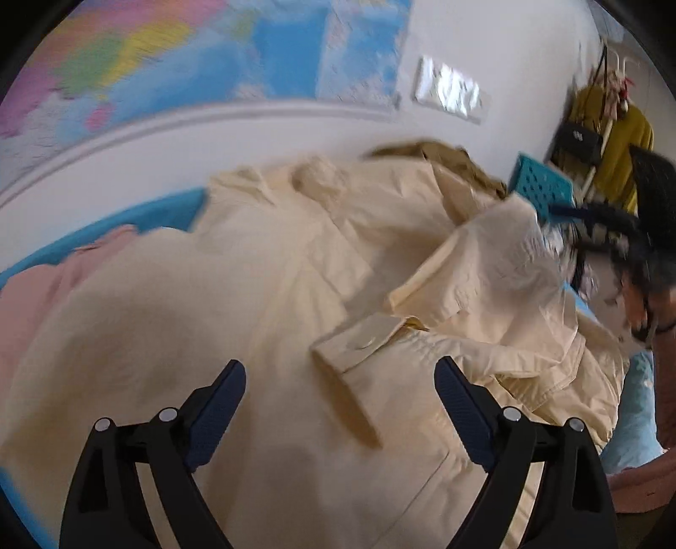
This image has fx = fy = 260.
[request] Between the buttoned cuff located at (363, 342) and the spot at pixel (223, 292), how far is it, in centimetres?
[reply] The buttoned cuff located at (363, 342) lies at a distance from the spot at pixel (223, 292) of about 10.6 cm.
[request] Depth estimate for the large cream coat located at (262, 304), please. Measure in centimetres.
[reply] The camera sees the large cream coat located at (262, 304) at a depth of 19.8 cm.
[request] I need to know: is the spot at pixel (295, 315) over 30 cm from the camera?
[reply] No
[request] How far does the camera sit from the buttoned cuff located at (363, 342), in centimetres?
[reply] The distance between the lens and the buttoned cuff located at (363, 342) is 18.7 cm.
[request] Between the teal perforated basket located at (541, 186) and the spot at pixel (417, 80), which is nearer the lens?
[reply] Of the spot at pixel (417, 80) and the teal perforated basket located at (541, 186), the camera is closer to the spot at pixel (417, 80).
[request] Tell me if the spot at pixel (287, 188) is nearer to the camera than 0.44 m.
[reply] Yes
